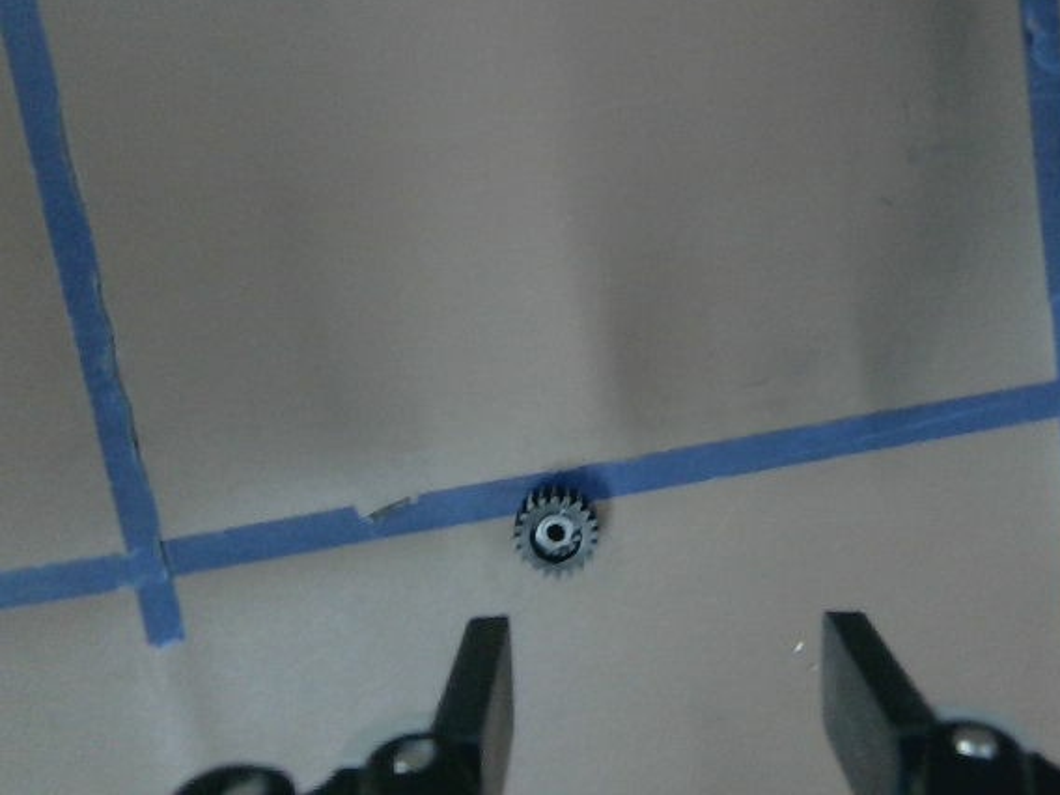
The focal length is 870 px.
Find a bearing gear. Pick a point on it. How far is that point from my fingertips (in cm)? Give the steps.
Where the fingertips would meet: at (664, 659), depth ~ 16.0 cm
Bearing gear: at (557, 519), depth ~ 22.4 cm
Forward = object depth - fingertip depth = 22.4 - 16.0 = 6.4 cm
Right of the fingertips ~ -2.3 cm
Down from the fingertips ~ -1.3 cm
Distance = sqrt(forward**2 + right**2 + down**2) = sqrt(6.4**2 + (-2.3)**2 + (-1.3)**2) = 6.9 cm
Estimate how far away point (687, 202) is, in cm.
21.8
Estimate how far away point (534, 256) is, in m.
0.218
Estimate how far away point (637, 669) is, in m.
0.235
